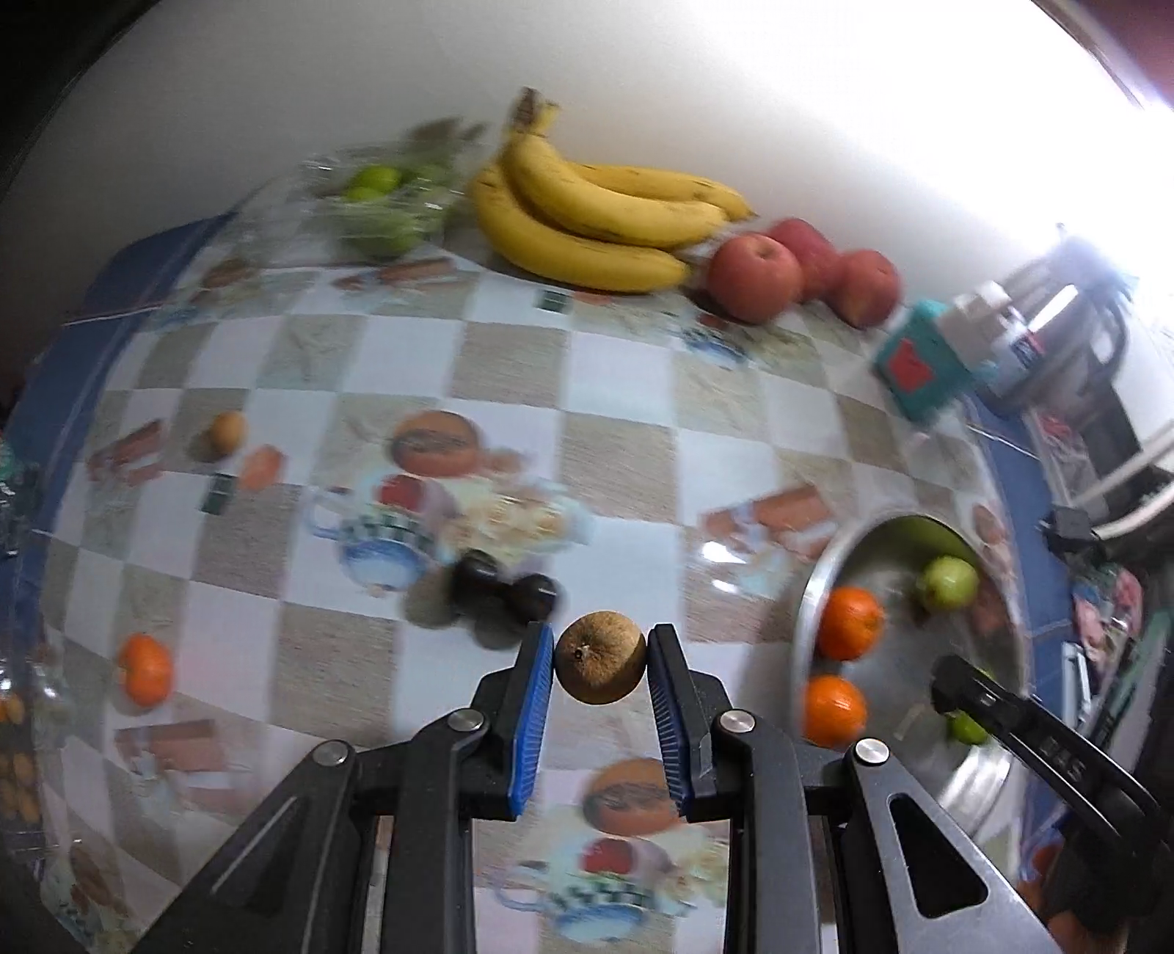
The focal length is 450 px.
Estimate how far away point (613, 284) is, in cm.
28.5
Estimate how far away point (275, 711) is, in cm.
15.9
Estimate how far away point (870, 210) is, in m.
0.315
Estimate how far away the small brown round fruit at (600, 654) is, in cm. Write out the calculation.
Physical size ≈ 2.6 cm
Edge pixels: (600, 611), (600, 704)
Size in the image = 704 - 611 = 93 px
Distance = focal length · physical size / size in the image = 450 · 2.6 / 93 = 12.6 cm
